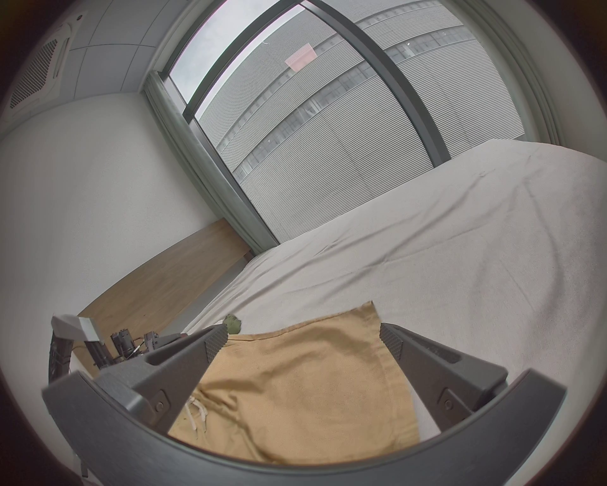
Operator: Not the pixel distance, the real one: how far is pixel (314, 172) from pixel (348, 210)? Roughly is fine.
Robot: approx. 36 cm
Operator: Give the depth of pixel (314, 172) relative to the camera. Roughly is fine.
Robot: approx. 110 cm
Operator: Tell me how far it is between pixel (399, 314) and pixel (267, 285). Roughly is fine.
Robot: approx. 52 cm
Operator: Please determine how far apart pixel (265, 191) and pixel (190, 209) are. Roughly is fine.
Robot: approx. 68 cm
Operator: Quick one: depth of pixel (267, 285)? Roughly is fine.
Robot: approx. 64 cm
